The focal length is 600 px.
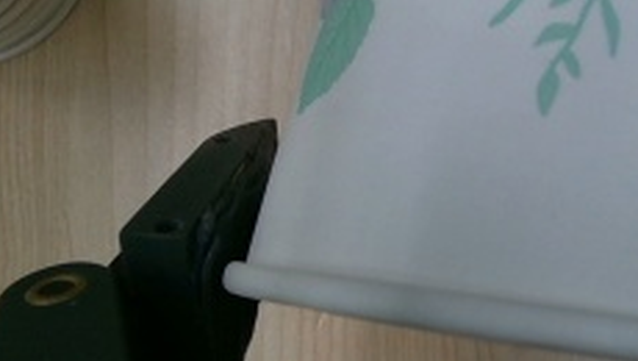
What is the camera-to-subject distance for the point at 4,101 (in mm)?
184

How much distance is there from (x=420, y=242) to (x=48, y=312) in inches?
1.63

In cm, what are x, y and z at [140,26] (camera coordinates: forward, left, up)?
(18.0, 5.0, 4.4)

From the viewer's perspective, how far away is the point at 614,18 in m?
0.056

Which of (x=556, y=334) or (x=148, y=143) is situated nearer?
(x=556, y=334)

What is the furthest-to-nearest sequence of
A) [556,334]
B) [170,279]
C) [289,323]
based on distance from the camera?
[289,323], [170,279], [556,334]

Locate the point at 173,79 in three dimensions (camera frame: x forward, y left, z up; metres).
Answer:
(0.178, 0.040, 0.029)

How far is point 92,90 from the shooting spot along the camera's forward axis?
0.594ft

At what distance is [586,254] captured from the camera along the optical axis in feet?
0.176

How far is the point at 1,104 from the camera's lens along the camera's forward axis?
184 millimetres

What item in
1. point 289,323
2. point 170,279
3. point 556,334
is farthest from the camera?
point 289,323

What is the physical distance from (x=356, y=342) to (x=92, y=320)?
0.113 m

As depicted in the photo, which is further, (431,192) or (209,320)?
(209,320)

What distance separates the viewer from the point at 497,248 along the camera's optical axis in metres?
0.055

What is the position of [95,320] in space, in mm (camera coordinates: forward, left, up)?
(69, 23, -15)

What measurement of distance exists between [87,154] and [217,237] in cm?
11.4

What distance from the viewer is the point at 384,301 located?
0.191ft

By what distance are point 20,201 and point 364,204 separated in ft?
0.487

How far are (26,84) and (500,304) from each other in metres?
0.166

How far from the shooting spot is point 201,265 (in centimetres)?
7.7

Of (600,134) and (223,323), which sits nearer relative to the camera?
(600,134)

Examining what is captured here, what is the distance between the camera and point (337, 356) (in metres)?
0.173
